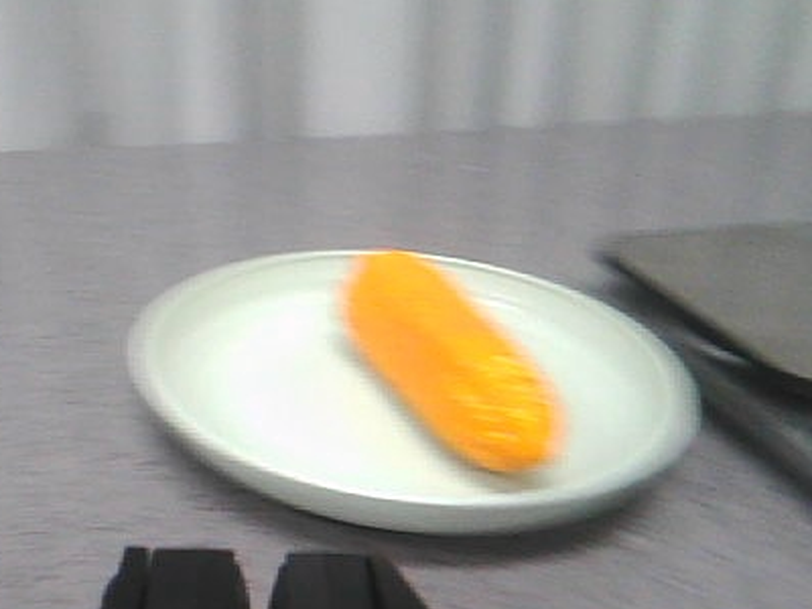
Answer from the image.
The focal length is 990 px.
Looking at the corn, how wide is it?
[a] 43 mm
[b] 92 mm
a

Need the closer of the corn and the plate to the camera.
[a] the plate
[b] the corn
b

